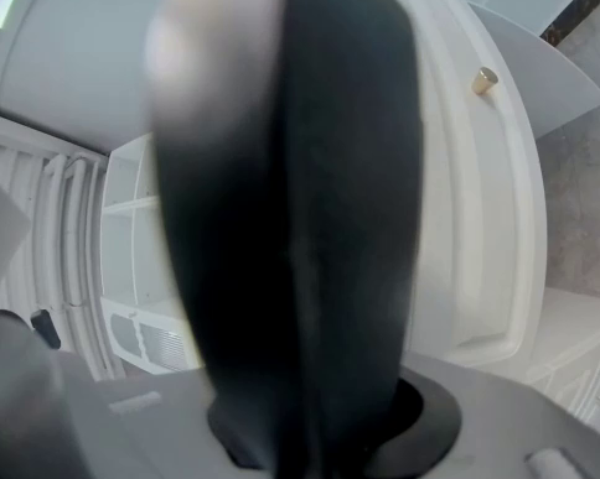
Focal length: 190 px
viewer distance to pixel (497,370) - 9.3 cm
range to pixel (460,97) - 10.7 cm
straight-line distance pixel (496,318) to pixel (460,97) - 20.3 cm
pixel (460,240) depth - 10.9 cm
distance pixel (460,240) to pixel (434,211) - 3.2 cm
pixel (434,211) distance from viewpoint - 11.4 cm
pixel (456,328) distance from viewpoint - 10.7 cm
estimated depth of pixel (448,267) - 11.1 cm
